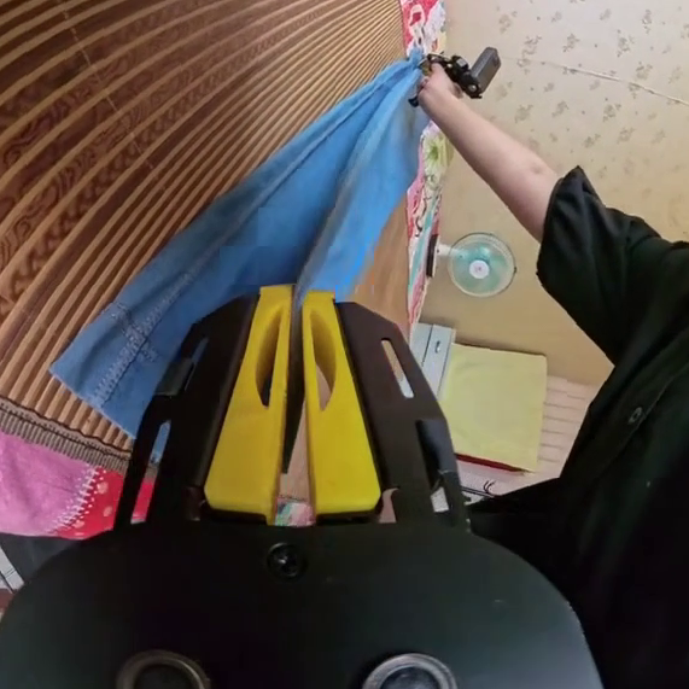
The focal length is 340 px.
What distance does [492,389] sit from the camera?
102.54 inches

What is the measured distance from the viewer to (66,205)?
10.9cm

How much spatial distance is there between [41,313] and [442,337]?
8.869 ft

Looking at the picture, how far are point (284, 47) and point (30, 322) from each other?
0.285 metres

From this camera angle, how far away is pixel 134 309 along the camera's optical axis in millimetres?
161

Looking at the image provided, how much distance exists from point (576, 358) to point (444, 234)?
1.485 meters

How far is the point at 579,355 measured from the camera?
7.377ft

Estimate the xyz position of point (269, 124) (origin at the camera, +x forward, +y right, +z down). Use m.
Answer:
(0.233, -0.058, -0.178)

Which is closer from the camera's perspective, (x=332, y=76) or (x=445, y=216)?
(x=332, y=76)

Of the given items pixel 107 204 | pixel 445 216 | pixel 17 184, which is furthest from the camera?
pixel 445 216

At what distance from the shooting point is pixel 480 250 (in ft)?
5.206

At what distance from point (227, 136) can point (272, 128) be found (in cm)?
6.0

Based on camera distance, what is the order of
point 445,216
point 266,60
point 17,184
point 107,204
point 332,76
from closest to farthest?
point 17,184
point 107,204
point 266,60
point 332,76
point 445,216

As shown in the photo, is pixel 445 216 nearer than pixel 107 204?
No

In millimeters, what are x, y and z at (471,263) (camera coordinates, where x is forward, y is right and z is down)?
(1631, 651, -393)

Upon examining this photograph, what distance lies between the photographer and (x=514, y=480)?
2.506 metres

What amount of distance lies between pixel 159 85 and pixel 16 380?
0.555ft

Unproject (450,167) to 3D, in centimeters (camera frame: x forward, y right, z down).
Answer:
(144.7, 53.3, -83.0)

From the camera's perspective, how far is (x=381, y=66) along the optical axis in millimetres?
426

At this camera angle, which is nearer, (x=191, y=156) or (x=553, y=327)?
(x=191, y=156)

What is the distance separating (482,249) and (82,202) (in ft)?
5.658

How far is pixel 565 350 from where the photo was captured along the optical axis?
233.3 centimetres

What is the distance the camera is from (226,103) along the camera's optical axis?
0.181 meters
